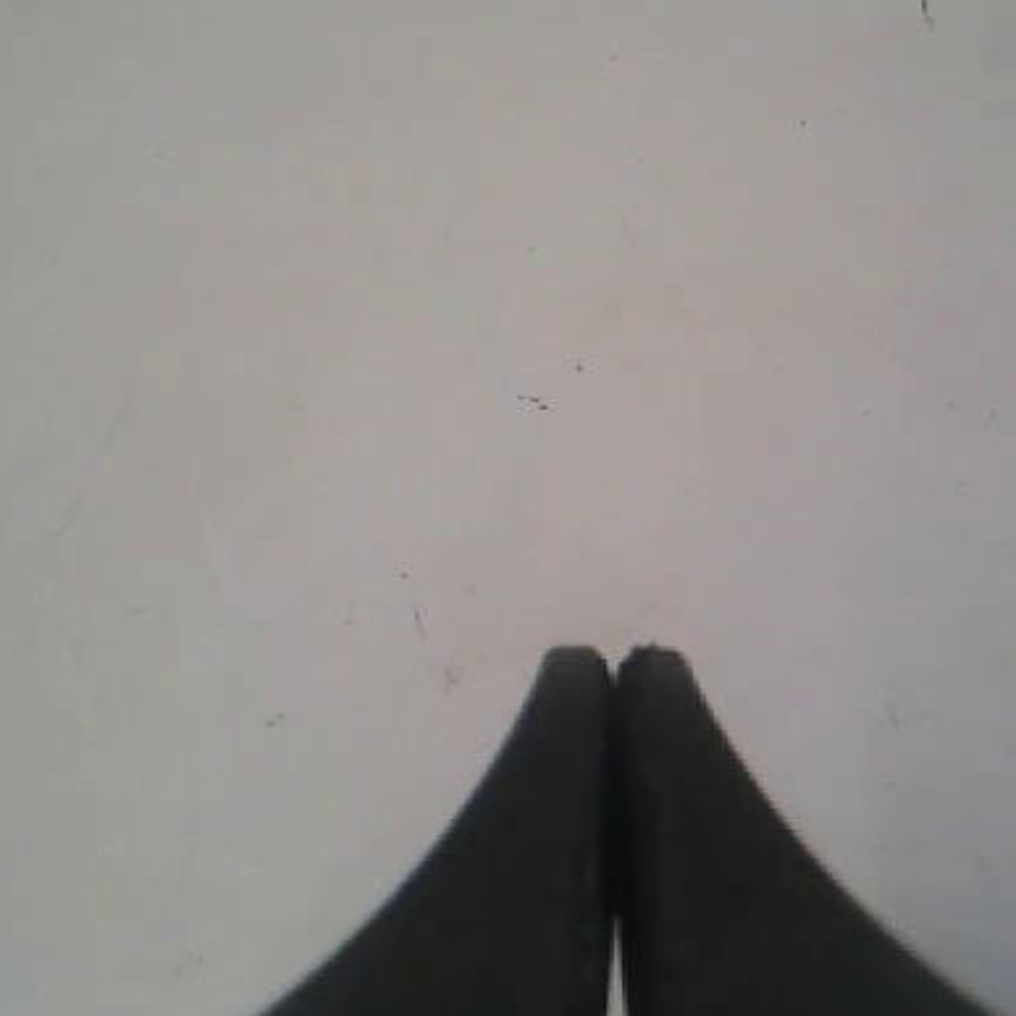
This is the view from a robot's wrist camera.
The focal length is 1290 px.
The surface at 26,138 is 0.0 centimeters above the table.
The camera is 23.6 centimeters above the table.
